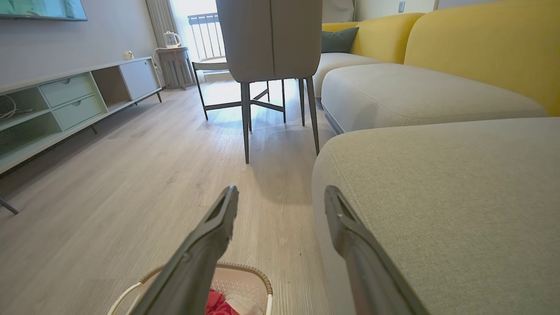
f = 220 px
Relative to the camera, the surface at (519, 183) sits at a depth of 1.0 feet.
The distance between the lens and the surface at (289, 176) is 3.2 feet.
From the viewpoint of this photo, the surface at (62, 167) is 4.4 feet away.
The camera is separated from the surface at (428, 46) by 4.5 feet.
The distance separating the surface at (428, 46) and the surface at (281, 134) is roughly 3.6 feet.
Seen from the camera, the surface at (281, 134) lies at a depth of 4.7 feet.
